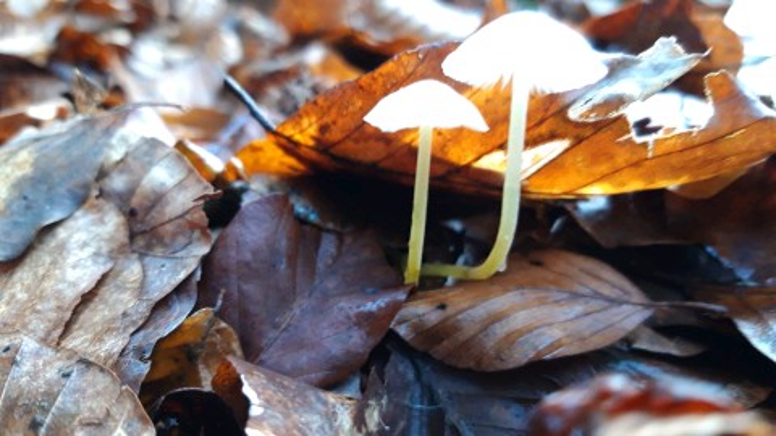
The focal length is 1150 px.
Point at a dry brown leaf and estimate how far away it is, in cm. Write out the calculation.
Location: (526, 312)
Endpoints: (396, 331), (642, 296)
Size in pixels = sqrt((642 - 396)^2 + (331 - 296)^2) = 248 px
Actual size ≈ 4.5 cm
Distance from the camera = focal length * actual size / size in pixels = 1150 * 4.5 / 248 = 20.9 cm
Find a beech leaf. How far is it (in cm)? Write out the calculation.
Location: (553, 131)
Endpoints: (238, 155), (771, 126)
Size in pixels = sqrt((771 - 238)^2 + (155 - 126)^2) = 534 px
Actual size ≈ 10.0 cm
Distance from the camera = focal length * actual size / size in pixels = 1150 * 10.0 / 534 = 21.5 cm
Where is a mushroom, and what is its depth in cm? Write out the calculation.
Location: (529, 73)
Endpoints: (477, 276), (539, 15)
Size in pixels = sqrt((539 - 477)^2 + (276 - 15)^2) = 268 px
Actual size ≈ 4.7 cm
Distance from the camera = focal length * actual size / size in pixels = 1150 * 4.7 / 268 = 20.2 cm
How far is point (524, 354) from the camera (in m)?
0.198
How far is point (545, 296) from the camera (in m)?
0.211
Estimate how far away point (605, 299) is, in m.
0.210
